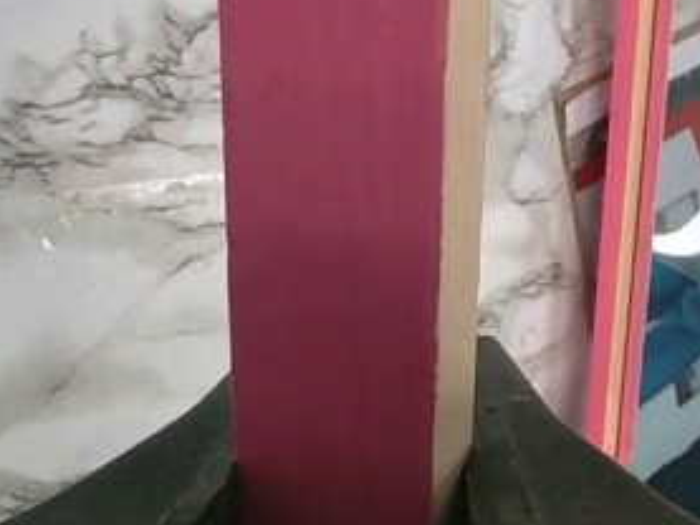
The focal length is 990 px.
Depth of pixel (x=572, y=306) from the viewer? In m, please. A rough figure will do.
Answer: 0.42
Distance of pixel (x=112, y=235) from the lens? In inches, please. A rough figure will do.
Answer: 12
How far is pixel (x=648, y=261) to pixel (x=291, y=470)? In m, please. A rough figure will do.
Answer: 0.35
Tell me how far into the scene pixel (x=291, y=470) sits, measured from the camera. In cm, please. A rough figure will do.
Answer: 8
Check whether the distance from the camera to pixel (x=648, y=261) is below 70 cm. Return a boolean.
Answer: True
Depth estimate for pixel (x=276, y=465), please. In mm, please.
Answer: 85
